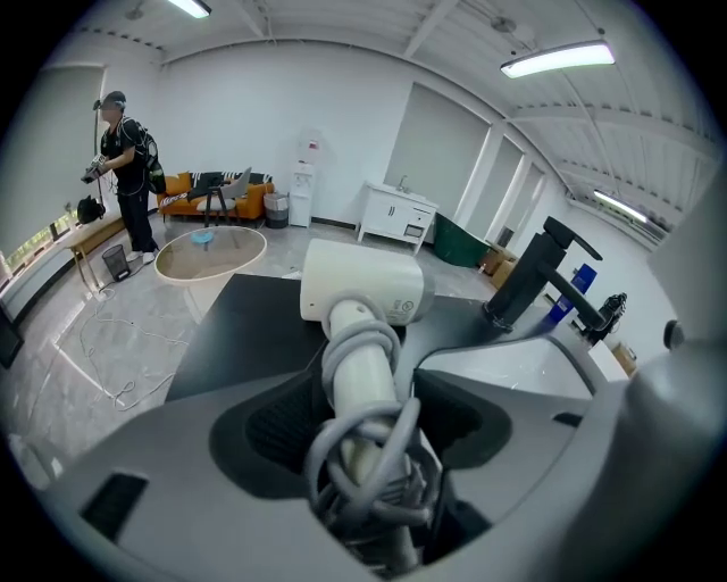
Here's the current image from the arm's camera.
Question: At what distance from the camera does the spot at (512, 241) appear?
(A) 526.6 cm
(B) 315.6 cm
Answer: B

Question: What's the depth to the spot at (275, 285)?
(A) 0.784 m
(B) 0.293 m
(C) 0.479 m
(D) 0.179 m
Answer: D

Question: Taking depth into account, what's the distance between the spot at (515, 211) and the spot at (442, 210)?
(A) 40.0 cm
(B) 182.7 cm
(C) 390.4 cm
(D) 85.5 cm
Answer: B

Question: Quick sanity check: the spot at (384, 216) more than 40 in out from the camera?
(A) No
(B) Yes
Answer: B

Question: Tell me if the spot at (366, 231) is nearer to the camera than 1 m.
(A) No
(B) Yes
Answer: A

